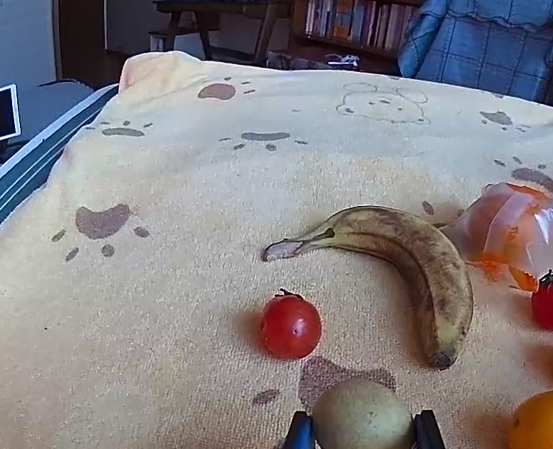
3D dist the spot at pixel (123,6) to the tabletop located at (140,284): 5.068 m
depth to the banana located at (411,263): 0.223 m
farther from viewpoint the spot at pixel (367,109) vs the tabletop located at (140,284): The spot at pixel (367,109)
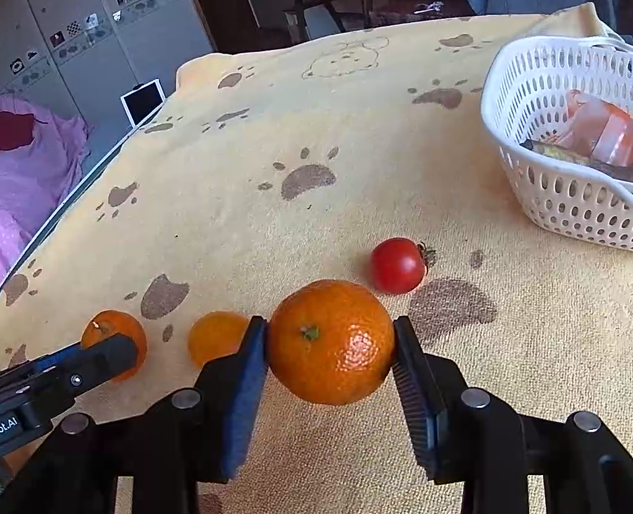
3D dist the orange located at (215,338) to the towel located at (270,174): 0.176 m
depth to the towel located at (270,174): 0.314 m
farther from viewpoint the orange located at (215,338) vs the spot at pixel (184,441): The orange located at (215,338)
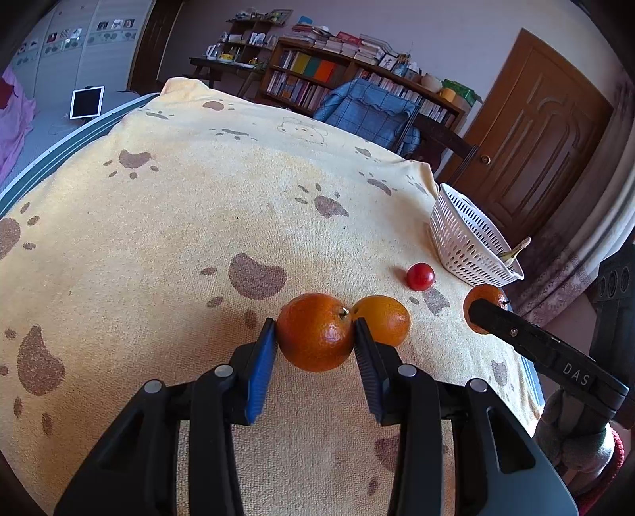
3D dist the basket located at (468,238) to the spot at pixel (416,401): 0.245 m
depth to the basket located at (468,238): 0.243 m
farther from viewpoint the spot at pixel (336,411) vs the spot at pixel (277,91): The spot at pixel (277,91)
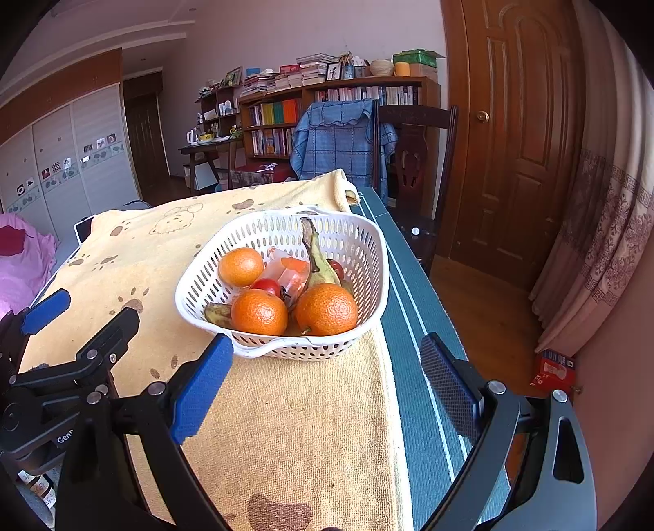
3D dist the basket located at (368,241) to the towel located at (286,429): 0.186 m
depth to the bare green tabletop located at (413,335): 0.225 m
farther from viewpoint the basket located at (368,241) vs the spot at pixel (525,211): The spot at pixel (525,211)
